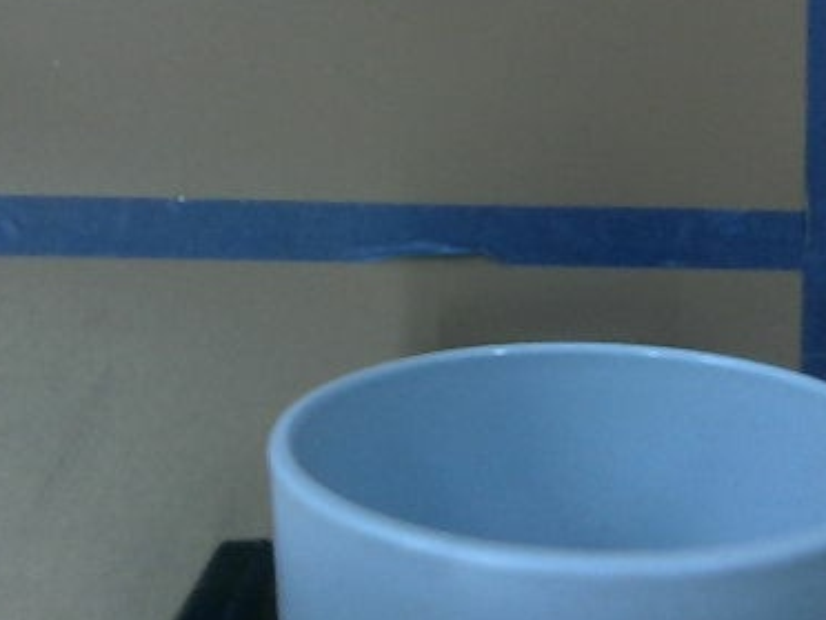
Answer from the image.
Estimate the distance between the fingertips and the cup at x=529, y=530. around 1.2 cm
